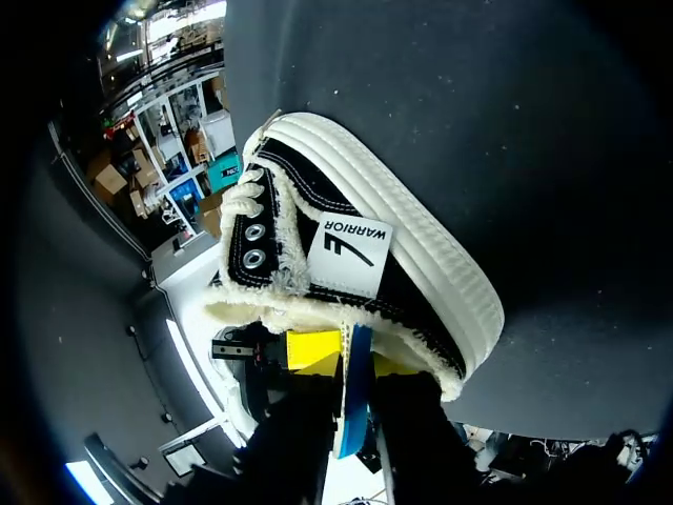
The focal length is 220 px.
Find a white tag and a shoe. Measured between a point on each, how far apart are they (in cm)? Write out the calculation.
White tag: pixel (349, 247), depth ≈ 9.8 cm
Shoe: pixel (433, 315), depth ≈ 9.1 cm
Gap in the image plane ≈ 4.8 cm
Depth gap = 9.8 − 9.1 = 0.7 cm
Distance = √(gap in the image plane² + depth gap²) = √(4.8² + 0.7²) = 4.9 cm
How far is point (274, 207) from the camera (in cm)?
11.6
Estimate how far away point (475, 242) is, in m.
0.10
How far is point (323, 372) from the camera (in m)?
0.08
